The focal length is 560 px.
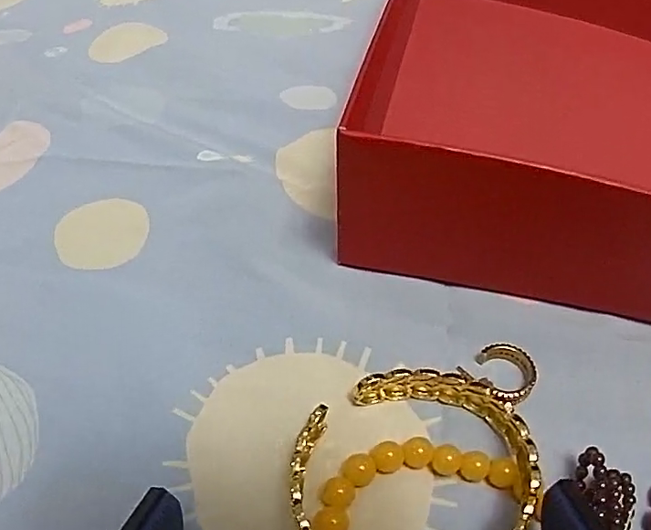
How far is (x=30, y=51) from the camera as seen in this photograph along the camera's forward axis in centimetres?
28.4

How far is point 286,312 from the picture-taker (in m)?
0.16

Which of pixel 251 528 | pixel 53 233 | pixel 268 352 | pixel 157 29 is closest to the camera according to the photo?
pixel 251 528

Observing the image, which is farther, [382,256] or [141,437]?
[382,256]

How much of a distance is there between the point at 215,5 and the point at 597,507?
0.31m

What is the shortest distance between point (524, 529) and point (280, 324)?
0.274ft

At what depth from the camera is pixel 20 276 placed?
167mm

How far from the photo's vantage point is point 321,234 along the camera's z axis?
177mm

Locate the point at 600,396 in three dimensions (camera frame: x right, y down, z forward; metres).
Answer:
(0.076, 0.035, 0.138)

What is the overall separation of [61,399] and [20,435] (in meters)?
0.02

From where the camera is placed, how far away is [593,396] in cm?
13.8

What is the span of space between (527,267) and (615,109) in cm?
13.9

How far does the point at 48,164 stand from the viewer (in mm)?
206

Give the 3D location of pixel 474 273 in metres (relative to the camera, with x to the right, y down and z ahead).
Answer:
(0.042, 0.002, 0.157)

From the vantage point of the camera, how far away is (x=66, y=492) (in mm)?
120

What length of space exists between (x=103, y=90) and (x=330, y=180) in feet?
0.42

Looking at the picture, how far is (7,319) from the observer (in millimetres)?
156

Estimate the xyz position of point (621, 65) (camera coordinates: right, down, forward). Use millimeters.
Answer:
(160, -116, 267)

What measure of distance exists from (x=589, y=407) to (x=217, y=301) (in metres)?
0.11

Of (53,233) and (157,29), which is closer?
(53,233)

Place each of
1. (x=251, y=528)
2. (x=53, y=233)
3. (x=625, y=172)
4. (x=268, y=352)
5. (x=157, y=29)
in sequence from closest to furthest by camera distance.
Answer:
1. (x=251, y=528)
2. (x=268, y=352)
3. (x=53, y=233)
4. (x=625, y=172)
5. (x=157, y=29)

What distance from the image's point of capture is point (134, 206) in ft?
0.62
